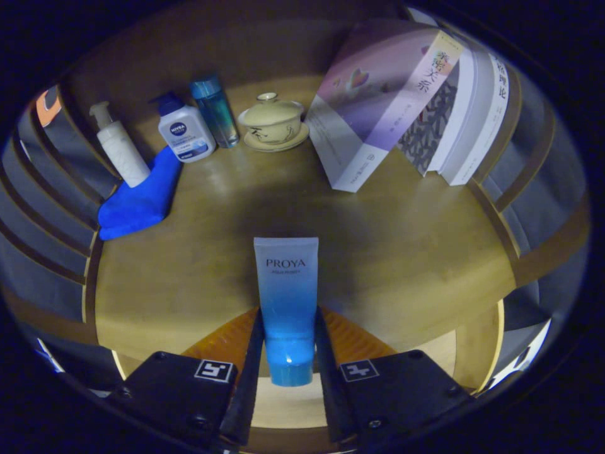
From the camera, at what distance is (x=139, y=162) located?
212 mm

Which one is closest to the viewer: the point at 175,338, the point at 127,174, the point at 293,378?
the point at 293,378

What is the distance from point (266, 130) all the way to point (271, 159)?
4.6cm

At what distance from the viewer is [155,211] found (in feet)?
0.632

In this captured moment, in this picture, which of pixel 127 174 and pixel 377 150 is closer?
pixel 377 150

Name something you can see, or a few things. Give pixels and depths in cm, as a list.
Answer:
- wooden countertop [400, 252]: 16.4 cm
- books [387, 101]: 11.2 cm
- blue tube [287, 302]: 11.4 cm

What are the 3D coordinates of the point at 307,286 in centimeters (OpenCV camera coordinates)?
(0.3, 4.0, 11.5)

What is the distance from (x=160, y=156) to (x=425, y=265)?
386 mm

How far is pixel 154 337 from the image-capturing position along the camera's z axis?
12.7cm

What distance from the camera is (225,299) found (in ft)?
0.499

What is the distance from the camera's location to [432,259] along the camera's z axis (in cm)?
15.7

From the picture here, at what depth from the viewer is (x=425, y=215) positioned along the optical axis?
0.597 feet

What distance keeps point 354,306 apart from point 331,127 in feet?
0.661

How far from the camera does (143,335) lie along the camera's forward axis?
0.126 meters

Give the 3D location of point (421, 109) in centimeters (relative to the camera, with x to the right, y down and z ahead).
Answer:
(9.4, -10.5, 11.0)

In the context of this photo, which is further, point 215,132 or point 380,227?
point 215,132

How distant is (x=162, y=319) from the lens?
13.9cm

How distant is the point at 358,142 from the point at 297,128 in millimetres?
106
